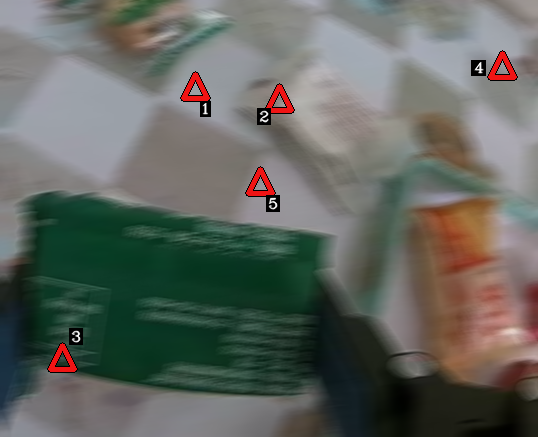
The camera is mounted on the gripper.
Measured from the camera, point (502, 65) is 14 in away.
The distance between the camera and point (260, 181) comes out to 10 in.
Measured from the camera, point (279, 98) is 10 in away.
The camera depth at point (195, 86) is 11 in.
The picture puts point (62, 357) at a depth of 4 in.
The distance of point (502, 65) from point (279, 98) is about 10 in.
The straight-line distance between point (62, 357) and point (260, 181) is 7 in.
